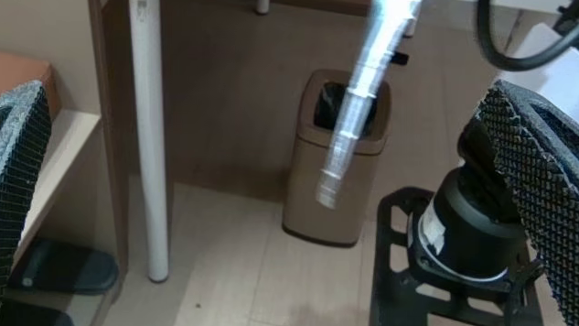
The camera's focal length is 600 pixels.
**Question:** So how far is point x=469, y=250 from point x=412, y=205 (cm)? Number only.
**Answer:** 8.4

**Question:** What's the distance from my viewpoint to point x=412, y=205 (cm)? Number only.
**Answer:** 60.5

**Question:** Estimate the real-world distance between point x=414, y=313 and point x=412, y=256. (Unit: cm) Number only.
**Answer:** 5.4

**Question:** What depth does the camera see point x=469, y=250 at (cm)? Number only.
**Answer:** 53.6

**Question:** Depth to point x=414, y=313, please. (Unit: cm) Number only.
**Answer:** 53.8

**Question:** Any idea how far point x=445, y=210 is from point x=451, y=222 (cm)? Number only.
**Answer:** 1.2

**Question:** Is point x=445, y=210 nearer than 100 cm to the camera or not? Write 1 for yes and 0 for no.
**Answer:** 1

